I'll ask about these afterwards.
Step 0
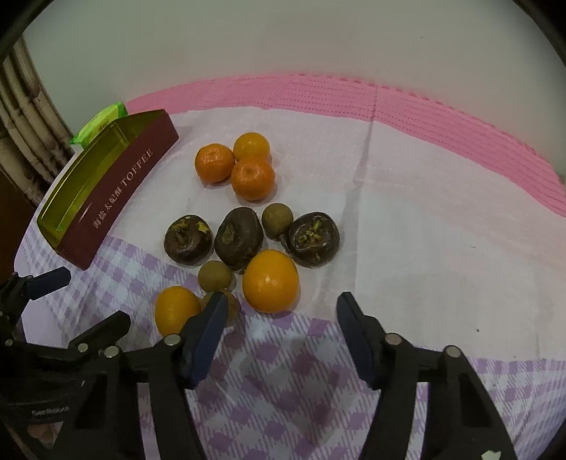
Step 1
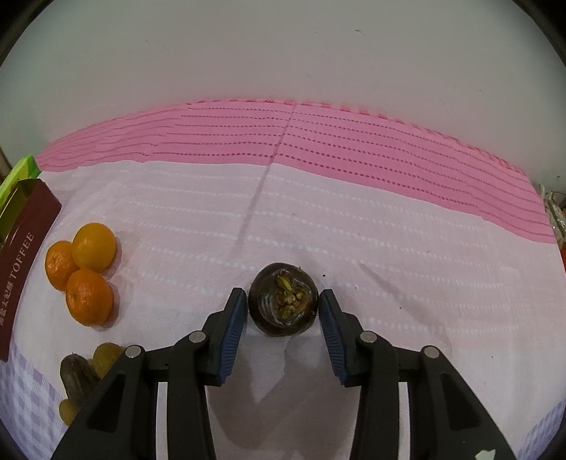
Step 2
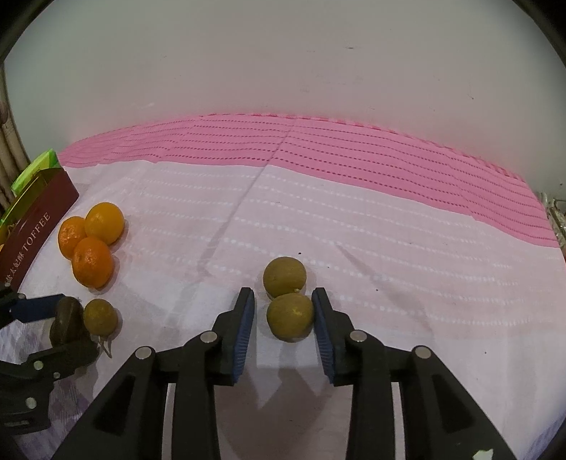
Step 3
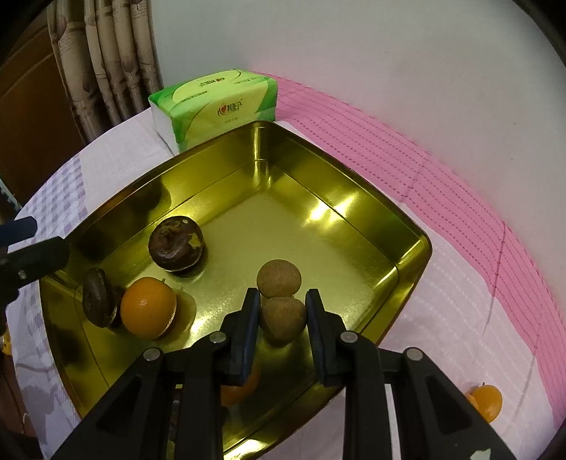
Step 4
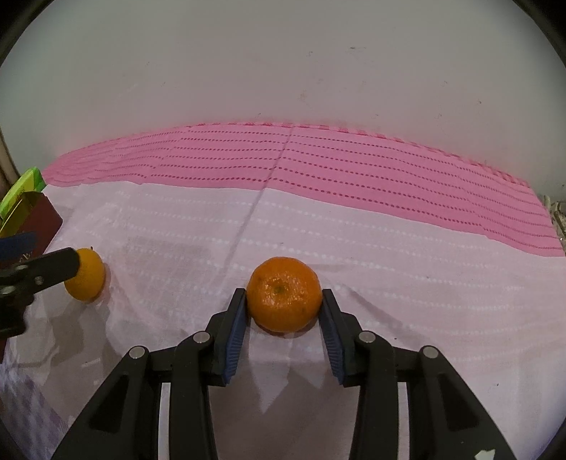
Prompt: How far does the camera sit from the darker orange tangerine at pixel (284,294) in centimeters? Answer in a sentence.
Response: The darker orange tangerine at pixel (284,294) is at a depth of 11.1cm.

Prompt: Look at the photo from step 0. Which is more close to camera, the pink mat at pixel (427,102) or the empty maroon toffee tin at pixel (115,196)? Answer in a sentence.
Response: From the camera's viewpoint, the closer of the pink mat at pixel (427,102) and the empty maroon toffee tin at pixel (115,196) is the empty maroon toffee tin.

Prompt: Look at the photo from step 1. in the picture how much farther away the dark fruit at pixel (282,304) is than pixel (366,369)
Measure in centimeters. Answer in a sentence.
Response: Behind pixel (366,369), at a greater camera distance, sits the dark fruit at pixel (282,304), by 4.6cm.

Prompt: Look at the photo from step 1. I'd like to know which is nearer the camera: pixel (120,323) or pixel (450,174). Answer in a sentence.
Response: Looking at pixel (120,323) and pixel (450,174), what sits nearer the lens is pixel (120,323).

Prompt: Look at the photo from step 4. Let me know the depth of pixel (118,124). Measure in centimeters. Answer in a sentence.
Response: From the lens, pixel (118,124) is about 33.7cm away.

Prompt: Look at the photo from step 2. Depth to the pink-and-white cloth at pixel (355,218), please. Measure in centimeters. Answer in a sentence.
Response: From where the picture was taken, the pink-and-white cloth at pixel (355,218) is about 18.9cm away.

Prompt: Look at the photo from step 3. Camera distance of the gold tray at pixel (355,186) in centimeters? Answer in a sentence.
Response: The depth of the gold tray at pixel (355,186) is 17.4cm.

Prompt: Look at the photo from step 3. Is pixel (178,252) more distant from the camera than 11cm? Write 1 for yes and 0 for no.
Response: 1

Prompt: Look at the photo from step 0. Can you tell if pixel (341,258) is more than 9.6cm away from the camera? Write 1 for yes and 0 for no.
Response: 1

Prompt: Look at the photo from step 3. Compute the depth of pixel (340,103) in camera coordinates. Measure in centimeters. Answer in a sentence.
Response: Pixel (340,103) lies at roughly 35.2cm from the camera.

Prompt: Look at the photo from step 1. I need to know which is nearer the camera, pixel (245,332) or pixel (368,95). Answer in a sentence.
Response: The nearer to the camera, of pixel (245,332) and pixel (368,95), is pixel (245,332).

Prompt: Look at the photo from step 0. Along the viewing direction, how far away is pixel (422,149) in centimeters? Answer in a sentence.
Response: From where the picture was taken, pixel (422,149) is about 24.4cm away.

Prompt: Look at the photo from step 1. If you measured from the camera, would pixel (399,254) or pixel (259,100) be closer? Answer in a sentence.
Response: Weighing pixel (399,254) against pixel (259,100) for camera distance, the nearer is pixel (399,254).

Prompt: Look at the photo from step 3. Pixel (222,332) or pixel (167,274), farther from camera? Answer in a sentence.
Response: Seen from the camera, of pixel (222,332) and pixel (167,274) the further one is pixel (167,274).

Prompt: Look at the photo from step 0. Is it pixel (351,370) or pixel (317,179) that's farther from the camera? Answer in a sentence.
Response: Of pixel (351,370) and pixel (317,179), the more remote from the camera is pixel (317,179).

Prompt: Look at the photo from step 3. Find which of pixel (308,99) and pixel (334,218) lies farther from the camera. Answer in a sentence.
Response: Of the two, pixel (308,99) and pixel (334,218), the farther is pixel (308,99).

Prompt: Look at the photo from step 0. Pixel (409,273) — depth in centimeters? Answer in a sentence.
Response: In camera coordinates, pixel (409,273) has a depth of 16.3cm.

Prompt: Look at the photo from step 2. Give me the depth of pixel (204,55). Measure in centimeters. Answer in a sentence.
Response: The photo places pixel (204,55) at a depth of 27.6cm.

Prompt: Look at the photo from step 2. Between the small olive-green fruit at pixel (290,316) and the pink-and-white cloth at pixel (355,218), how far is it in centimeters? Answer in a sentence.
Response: The pink-and-white cloth at pixel (355,218) and the small olive-green fruit at pixel (290,316) are 11.3cm apart.

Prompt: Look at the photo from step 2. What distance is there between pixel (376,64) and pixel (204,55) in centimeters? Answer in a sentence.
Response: The Euclidean distance from pixel (376,64) to pixel (204,55) measures 27.8cm.

